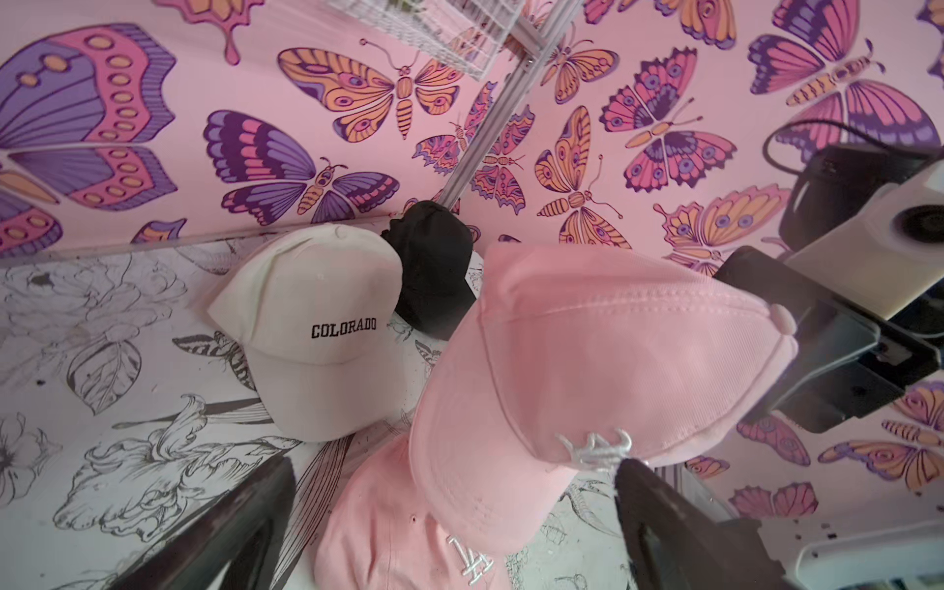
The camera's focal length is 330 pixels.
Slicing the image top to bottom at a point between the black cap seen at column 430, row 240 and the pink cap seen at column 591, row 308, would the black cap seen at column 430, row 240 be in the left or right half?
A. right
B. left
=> B.
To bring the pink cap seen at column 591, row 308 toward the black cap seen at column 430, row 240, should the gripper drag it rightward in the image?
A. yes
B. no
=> B.
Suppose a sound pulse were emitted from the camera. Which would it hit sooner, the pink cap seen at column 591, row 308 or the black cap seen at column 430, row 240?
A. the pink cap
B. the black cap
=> A.
